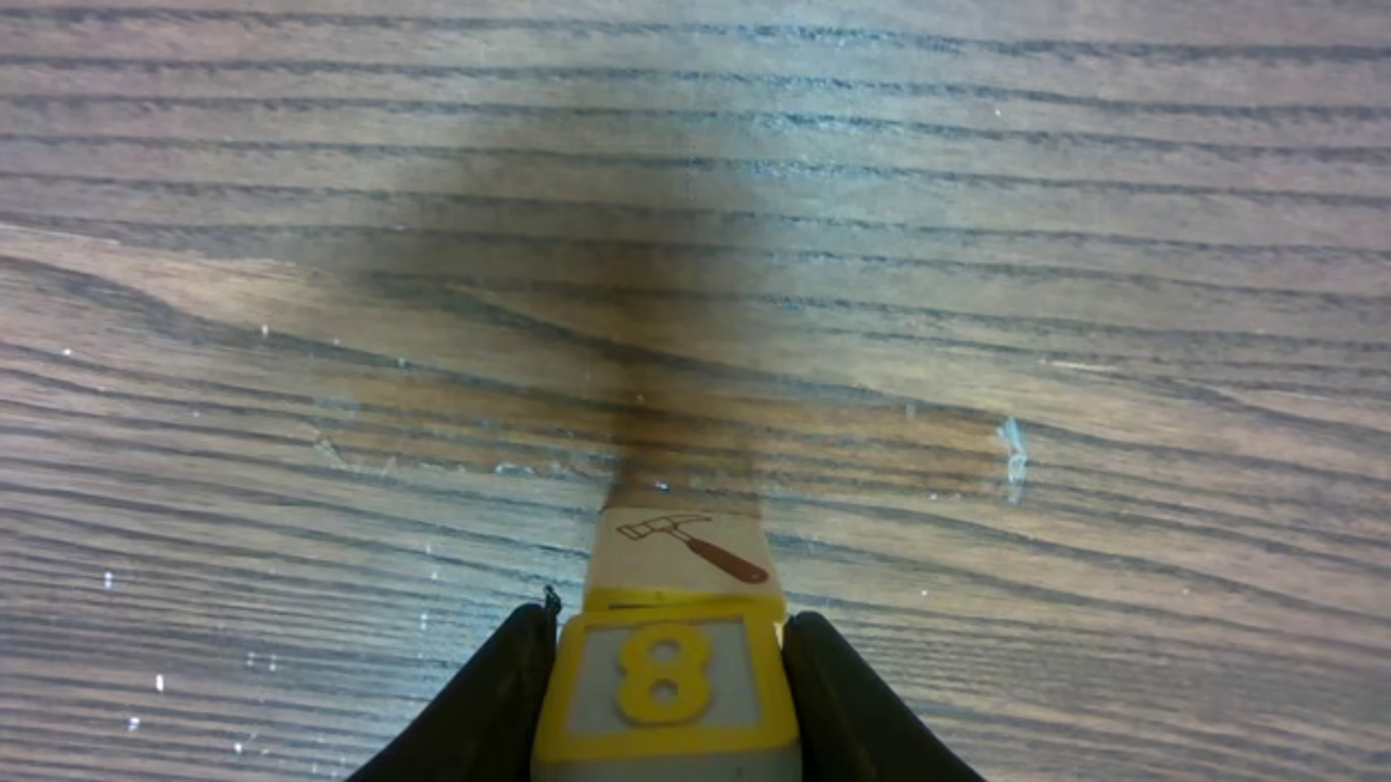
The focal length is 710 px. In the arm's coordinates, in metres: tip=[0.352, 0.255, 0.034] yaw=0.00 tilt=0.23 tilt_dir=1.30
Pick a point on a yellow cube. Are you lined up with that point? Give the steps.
Yellow cube: at (668, 696)
Where the gripper would land: (687, 646)
Offset right in the picture: about -0.003 m
Offset up in the picture: about 0.004 m
Picture right, in the arm's axes = (cos(yaw), sin(yaw)) = (cos(0.00), sin(0.00)) = (1.000, 0.000)
Picture up, in the arm's axes = (-sin(yaw), cos(yaw)) = (0.000, 1.000)
Move = offset right * picture right + offset up * picture up = -0.003 * (1.000, 0.000) + 0.004 * (0.000, 1.000) = (-0.003, 0.004) m
New position = tip + move = (0.352, 0.255) + (-0.003, 0.004) = (0.349, 0.259) m
Distance to move = sqrt((-0.003)^2 + 0.004^2) = 0.005 m
Lined up (within 0.02 m)? 0.005 < 0.02, so yes
